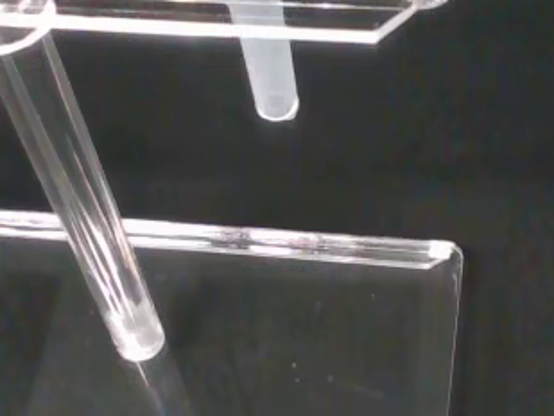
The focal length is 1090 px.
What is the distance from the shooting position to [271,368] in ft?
1.110

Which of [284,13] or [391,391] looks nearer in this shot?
[284,13]

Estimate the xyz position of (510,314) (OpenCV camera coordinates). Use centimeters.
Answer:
(7.3, 3.4, 34.4)

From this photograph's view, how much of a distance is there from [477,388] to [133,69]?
188mm

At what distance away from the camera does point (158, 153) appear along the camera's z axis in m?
0.401

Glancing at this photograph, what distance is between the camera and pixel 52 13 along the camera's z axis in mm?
184

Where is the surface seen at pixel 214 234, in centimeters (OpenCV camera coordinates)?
(-2.1, 0.9, 37.2)

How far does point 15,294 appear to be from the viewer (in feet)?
1.201

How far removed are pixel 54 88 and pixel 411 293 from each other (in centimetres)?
14.7

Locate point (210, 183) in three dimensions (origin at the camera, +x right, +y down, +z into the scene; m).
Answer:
(-0.024, -0.009, 0.389)

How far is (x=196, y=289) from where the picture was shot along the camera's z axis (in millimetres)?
359

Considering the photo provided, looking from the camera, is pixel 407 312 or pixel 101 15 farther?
pixel 407 312

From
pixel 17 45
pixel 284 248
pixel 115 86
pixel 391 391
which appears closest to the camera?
pixel 17 45

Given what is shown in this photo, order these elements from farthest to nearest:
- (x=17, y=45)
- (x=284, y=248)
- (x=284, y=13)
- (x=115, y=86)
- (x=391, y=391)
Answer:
(x=115, y=86) > (x=284, y=248) > (x=391, y=391) > (x=17, y=45) > (x=284, y=13)

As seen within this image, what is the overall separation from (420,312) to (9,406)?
0.434 ft

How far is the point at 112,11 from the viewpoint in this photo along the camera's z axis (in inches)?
7.17

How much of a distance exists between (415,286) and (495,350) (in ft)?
0.110

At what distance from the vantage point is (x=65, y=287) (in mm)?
366

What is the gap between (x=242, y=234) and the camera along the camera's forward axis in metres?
0.371

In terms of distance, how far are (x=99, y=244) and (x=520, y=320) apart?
0.135m

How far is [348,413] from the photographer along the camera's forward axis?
1.070 feet

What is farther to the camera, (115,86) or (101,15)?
(115,86)

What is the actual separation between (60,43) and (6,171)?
0.066m
